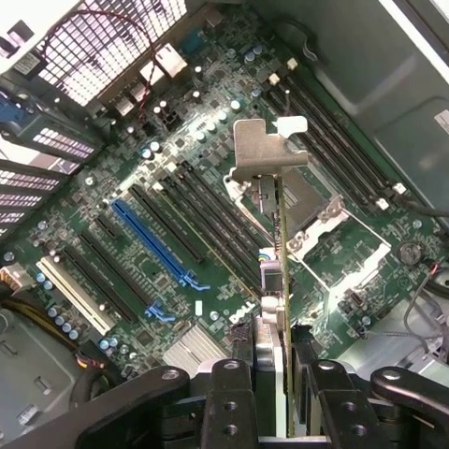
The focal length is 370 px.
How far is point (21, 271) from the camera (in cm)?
32.3
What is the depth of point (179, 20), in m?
0.289
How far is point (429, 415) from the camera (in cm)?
9.1
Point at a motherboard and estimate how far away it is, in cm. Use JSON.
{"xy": [145, 252], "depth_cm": 33.2}
